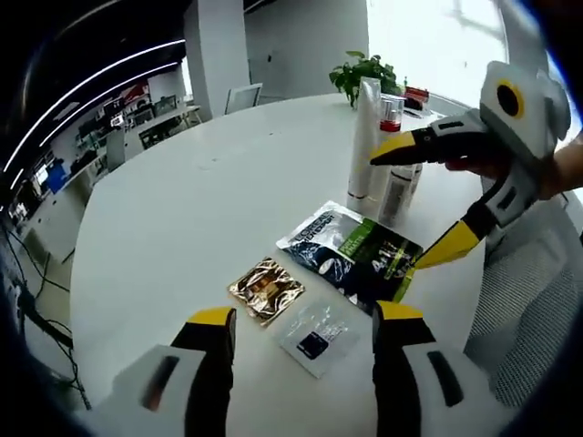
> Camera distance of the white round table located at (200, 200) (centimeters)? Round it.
33
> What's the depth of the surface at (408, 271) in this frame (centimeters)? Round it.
20
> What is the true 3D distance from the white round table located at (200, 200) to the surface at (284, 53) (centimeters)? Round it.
323
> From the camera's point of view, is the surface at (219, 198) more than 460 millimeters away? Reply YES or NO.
NO.
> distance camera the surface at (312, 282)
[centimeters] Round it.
20
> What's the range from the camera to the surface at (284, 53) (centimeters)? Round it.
224
